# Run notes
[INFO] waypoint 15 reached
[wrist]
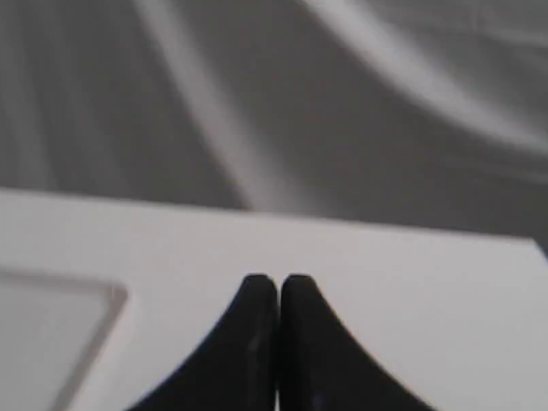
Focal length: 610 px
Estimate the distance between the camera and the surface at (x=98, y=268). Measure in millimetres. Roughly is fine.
Approx. 545 millimetres.
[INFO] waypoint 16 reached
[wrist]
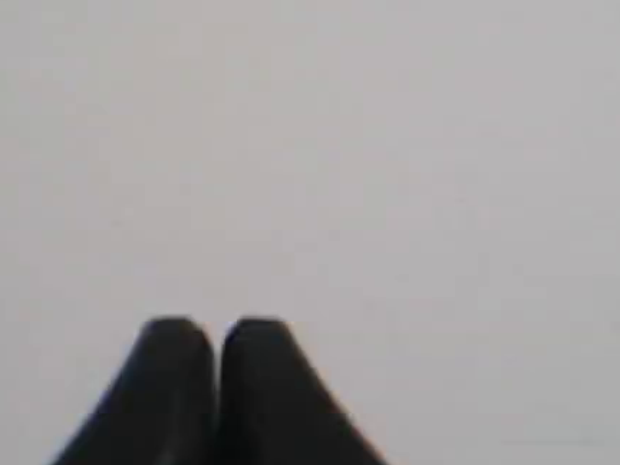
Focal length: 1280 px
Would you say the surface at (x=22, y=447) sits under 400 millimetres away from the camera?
Yep.
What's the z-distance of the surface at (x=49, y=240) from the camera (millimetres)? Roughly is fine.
Approx. 379 millimetres.
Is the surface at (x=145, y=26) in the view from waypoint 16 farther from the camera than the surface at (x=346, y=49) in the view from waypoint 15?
Nope.
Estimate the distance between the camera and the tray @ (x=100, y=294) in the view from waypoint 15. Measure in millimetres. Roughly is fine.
Approx. 507 millimetres.
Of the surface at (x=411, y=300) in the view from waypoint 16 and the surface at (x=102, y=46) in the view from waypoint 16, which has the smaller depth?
The surface at (x=411, y=300) in the view from waypoint 16.
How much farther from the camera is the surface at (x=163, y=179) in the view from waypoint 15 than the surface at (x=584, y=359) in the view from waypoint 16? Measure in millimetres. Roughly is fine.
452 millimetres.
